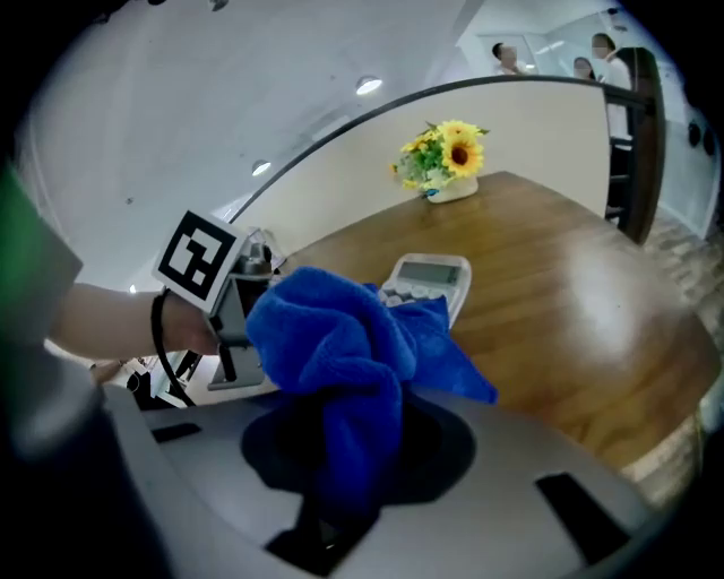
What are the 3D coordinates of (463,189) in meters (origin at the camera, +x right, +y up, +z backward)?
(0.223, 0.228, -0.315)

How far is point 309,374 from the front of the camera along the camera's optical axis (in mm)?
70

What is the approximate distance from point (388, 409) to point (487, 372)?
0.099 metres

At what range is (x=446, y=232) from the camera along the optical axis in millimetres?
270

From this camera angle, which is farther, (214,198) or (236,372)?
(214,198)

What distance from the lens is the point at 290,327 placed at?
7.6 centimetres

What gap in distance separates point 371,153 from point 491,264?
1.452ft

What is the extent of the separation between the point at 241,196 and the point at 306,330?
6265mm

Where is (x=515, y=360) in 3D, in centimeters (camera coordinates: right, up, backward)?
(12.0, -5.4, -10.3)

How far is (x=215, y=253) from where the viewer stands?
96 mm

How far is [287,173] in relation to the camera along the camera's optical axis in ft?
1.539

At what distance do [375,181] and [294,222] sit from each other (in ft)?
1.074

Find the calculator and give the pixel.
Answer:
(432, 276)

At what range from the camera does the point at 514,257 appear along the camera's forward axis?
0.166m

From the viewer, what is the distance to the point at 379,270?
28.3 centimetres

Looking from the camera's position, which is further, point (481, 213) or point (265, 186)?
point (265, 186)

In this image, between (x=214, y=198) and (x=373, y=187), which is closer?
(x=373, y=187)

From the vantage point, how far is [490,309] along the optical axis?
5.66 inches
